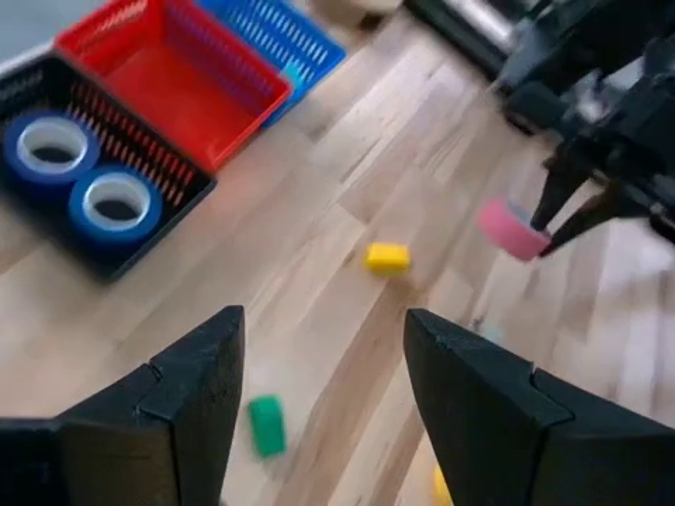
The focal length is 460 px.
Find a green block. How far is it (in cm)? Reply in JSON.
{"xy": [265, 408], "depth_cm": 30.5}
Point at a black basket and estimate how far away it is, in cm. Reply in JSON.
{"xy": [47, 85], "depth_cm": 33.6}
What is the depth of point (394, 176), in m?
0.490
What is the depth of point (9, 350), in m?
0.281
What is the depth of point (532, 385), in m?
0.068
